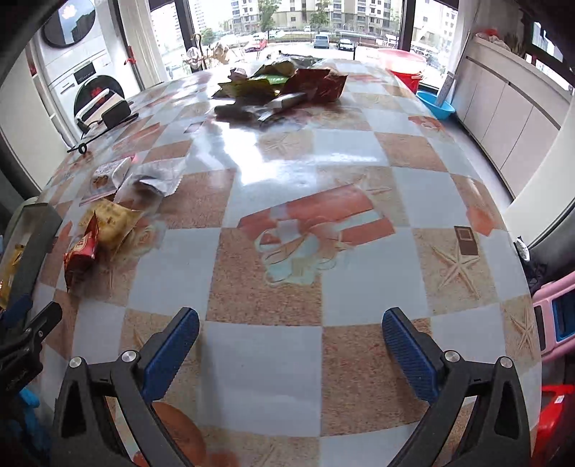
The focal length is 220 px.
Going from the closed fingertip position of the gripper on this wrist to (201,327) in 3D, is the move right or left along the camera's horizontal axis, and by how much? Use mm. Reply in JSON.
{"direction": "left", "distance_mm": 52}

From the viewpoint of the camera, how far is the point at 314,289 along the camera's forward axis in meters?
0.124

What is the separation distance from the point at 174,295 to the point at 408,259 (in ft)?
0.497

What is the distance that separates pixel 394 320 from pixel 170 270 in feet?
0.458

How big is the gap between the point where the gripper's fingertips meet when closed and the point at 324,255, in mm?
37

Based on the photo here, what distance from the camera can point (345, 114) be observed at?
0.737ft

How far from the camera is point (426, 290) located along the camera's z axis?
0.117 m

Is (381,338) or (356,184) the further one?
(356,184)

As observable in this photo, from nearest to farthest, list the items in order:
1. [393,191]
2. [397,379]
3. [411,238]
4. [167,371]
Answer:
[167,371] < [397,379] < [411,238] < [393,191]

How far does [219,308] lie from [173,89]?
50.2 cm

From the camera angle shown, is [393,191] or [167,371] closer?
[167,371]

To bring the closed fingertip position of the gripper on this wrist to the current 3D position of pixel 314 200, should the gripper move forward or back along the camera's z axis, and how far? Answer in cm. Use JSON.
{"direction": "forward", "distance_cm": 2.7}

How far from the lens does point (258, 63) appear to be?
1.210ft

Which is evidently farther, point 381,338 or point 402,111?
point 402,111

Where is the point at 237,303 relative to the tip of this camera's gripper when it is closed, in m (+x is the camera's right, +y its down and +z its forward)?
(-0.031, -0.003, -0.007)

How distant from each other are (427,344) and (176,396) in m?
0.132

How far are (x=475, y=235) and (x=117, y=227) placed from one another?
0.289m

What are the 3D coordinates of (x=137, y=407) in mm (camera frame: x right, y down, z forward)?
(-44, 46, 39)

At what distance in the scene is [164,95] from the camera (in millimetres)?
346

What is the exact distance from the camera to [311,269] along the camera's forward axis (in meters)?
0.130

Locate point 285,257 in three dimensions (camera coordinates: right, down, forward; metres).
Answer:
(-0.002, 0.007, 0.135)

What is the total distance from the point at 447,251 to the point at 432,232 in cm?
1.8

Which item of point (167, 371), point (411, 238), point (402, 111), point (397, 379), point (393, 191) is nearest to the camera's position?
point (167, 371)

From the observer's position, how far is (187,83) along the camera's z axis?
0.363m

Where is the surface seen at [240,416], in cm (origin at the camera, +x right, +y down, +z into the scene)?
(-2.6, 9.0, 8.9)

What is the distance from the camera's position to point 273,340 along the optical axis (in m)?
0.111

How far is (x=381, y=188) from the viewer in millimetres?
159
